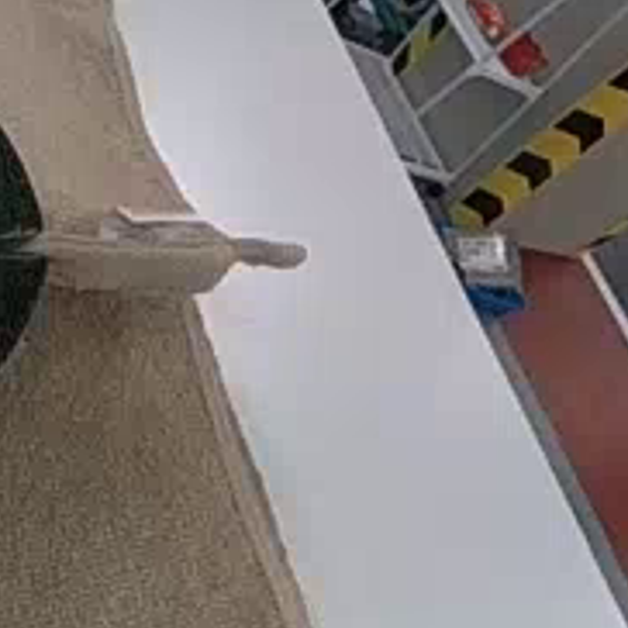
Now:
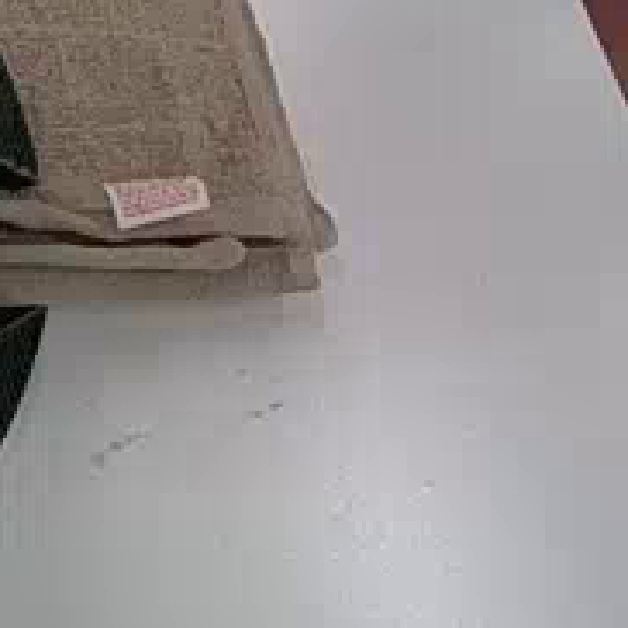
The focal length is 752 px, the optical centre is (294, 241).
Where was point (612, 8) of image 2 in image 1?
[533, 338]
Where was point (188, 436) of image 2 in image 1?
out of view
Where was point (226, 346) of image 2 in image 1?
out of view
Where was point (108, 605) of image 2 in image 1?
out of view
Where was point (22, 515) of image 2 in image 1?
out of view
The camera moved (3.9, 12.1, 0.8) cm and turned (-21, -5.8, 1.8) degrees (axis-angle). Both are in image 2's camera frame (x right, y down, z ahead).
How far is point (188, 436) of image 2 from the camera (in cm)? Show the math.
In image 1: out of view, so can't triangulate
Depth by eye ≈ 21.6 cm
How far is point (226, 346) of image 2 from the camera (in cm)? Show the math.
In image 1: out of view, so can't triangulate
Depth by eye ≈ 23.2 cm
